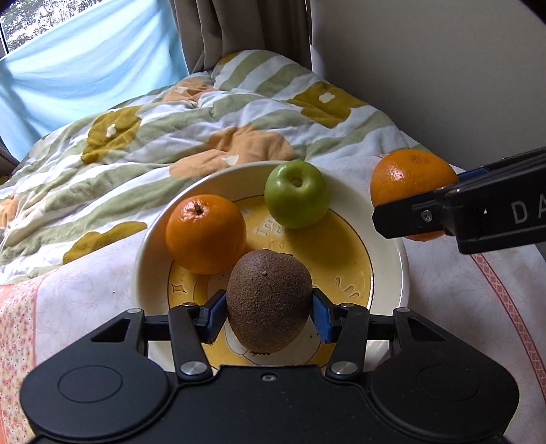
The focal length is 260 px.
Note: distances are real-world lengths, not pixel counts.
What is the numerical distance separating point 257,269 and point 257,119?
0.58 metres

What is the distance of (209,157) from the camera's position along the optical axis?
0.57 m

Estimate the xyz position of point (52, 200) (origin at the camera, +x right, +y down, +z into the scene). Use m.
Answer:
(-0.626, -0.107, 0.531)

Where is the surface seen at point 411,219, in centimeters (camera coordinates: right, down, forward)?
(5.5, -0.7, 8.7)

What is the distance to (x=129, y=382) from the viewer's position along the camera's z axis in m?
0.05

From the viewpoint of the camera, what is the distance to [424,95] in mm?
612

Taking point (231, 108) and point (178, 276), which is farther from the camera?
point (231, 108)

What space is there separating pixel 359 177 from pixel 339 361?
0.750 feet

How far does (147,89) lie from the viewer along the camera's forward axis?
1.05 metres

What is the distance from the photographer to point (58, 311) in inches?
7.42

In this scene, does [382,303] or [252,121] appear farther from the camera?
[252,121]

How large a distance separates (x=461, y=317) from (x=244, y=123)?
63.6 cm

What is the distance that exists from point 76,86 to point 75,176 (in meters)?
0.73

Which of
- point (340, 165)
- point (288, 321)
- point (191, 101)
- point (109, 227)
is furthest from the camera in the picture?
point (191, 101)

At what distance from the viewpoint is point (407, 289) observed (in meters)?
0.15

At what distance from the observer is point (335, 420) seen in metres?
0.04

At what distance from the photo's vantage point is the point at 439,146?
0.66 metres

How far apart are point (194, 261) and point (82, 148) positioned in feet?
2.75

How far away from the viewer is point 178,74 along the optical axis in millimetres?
1066

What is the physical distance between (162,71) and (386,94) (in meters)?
1.07

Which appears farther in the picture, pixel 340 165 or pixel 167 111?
pixel 167 111

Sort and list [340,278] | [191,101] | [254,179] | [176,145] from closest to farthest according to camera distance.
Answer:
1. [340,278]
2. [254,179]
3. [176,145]
4. [191,101]

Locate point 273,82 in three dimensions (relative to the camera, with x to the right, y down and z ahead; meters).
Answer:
(0.015, -0.541, 0.773)
